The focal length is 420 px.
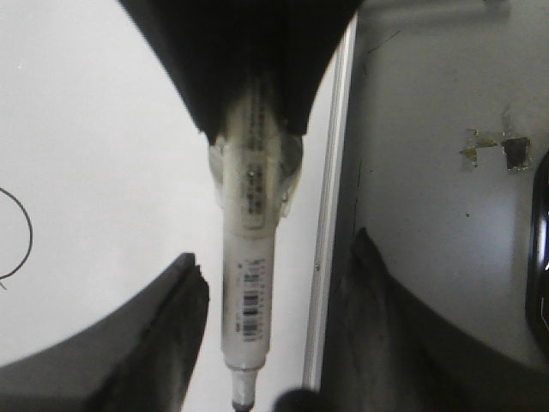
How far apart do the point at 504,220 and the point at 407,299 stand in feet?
2.99

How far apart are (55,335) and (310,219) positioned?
205 mm

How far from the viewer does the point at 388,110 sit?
3.437 ft

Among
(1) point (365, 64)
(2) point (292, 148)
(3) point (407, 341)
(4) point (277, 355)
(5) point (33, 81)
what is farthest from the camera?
(1) point (365, 64)

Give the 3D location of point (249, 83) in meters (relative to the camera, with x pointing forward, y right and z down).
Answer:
(0.097, -0.006, -0.024)

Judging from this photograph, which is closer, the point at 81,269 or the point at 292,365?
the point at 81,269

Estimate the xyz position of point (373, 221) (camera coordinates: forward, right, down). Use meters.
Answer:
(1.013, 0.237, 0.082)

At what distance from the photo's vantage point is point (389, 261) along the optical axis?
3.217 feet

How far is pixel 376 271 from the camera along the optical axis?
4.10 inches

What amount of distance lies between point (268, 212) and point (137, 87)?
0.703 feet

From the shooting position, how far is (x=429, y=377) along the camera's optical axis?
0.07m

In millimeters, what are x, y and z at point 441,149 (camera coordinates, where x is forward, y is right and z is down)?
(968, 380, -85)

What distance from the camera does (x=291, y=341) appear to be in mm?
350

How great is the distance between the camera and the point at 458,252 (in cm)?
91.4

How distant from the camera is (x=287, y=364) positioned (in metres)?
0.35

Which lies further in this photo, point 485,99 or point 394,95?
point 394,95

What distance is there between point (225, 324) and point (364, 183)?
3.111ft

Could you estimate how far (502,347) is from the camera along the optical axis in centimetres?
85.0

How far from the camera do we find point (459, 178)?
0.94 metres

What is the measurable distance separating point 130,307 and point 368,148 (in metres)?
1.01

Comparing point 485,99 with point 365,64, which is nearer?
point 485,99

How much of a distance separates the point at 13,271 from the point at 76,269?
0.03m

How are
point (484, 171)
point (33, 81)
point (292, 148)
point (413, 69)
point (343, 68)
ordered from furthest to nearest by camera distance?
point (413, 69), point (484, 171), point (343, 68), point (33, 81), point (292, 148)
